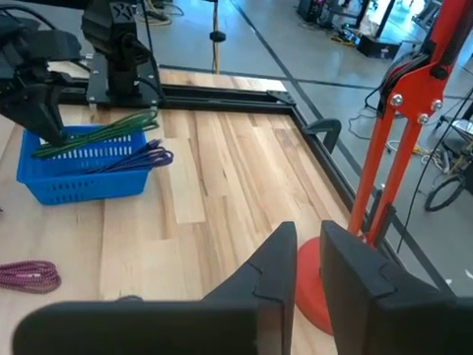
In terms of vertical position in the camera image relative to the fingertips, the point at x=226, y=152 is further up.
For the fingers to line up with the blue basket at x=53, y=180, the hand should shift 29.2 cm to the left.
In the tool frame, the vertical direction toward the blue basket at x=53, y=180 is down.
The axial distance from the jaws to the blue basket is 27.0 cm.
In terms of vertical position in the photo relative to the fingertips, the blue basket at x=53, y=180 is further up.
